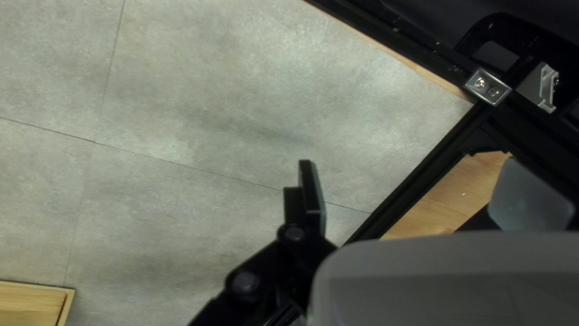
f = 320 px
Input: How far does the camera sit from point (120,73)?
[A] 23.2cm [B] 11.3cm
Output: [A]
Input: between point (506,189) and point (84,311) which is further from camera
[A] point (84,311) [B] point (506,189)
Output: [A]
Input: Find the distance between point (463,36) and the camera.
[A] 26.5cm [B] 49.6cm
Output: [A]
